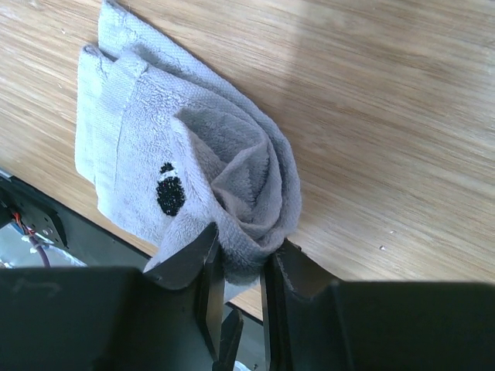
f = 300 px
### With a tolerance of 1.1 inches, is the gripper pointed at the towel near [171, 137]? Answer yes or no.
no

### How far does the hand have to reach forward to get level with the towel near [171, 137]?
about 0.033 meters

